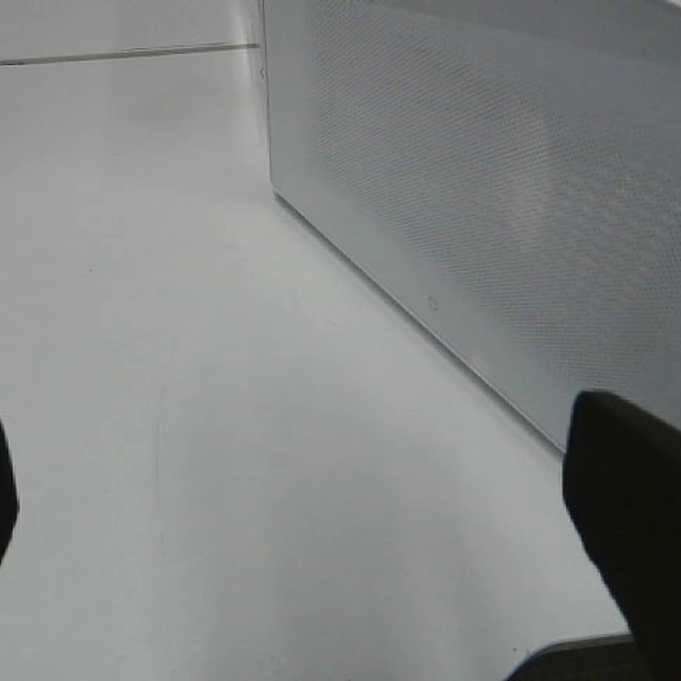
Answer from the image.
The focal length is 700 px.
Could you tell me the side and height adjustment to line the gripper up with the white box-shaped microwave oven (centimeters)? 11.0 cm right; 2.1 cm up.
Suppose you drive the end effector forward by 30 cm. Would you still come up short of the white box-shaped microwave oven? Nope.
